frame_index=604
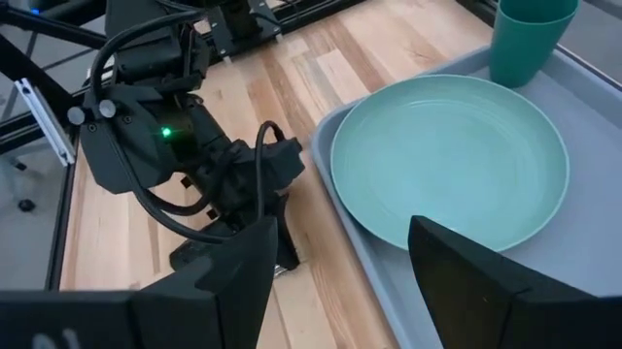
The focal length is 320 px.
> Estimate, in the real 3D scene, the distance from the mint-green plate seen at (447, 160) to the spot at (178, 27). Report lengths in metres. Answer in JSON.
{"result_m": 0.326}
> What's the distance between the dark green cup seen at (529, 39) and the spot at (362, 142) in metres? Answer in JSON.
{"result_m": 0.226}
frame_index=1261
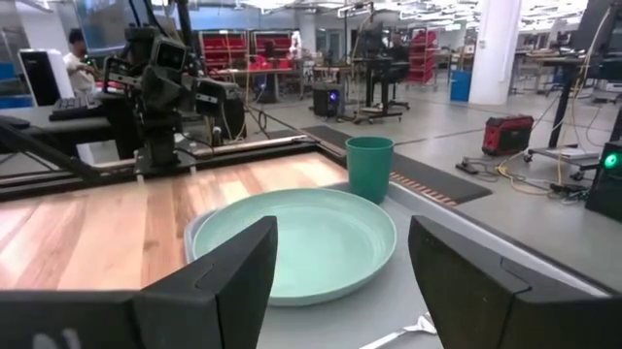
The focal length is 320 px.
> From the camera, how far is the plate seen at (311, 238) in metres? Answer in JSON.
{"result_m": 0.444}
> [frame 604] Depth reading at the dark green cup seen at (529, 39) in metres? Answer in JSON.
{"result_m": 0.361}
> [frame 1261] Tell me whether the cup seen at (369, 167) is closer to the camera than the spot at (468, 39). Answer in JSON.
{"result": true}
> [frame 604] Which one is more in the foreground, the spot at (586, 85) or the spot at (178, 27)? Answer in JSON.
{"result": "spot at (178, 27)"}
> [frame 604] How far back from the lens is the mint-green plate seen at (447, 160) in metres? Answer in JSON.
{"result_m": 0.391}
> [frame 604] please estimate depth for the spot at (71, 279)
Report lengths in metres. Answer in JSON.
{"result_m": 0.423}
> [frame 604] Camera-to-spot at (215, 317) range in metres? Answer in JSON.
{"result_m": 0.063}
